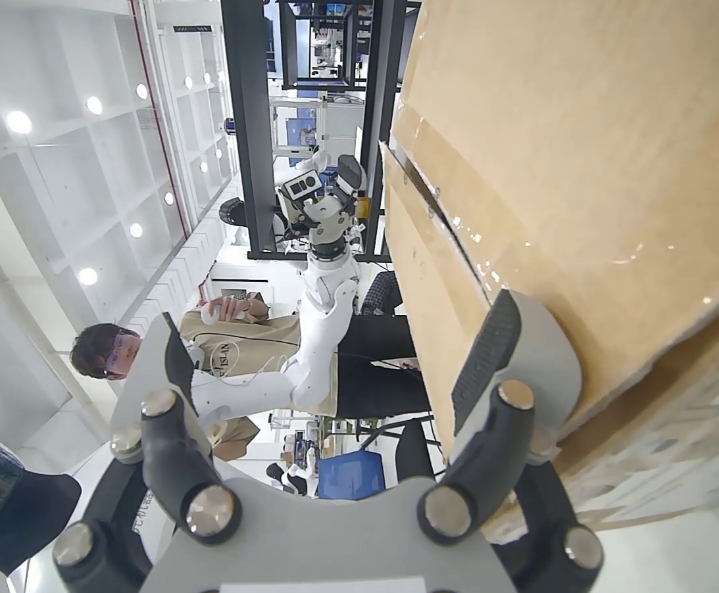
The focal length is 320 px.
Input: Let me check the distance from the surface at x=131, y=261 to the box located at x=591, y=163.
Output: Somewhere around 551.3 cm.
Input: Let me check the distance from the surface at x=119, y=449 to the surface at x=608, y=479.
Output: Somewhere around 14.8 cm.
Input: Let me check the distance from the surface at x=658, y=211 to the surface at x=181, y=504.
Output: Somewhere around 12.1 cm.
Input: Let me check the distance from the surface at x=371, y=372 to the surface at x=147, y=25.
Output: Somewhere around 549.5 cm.
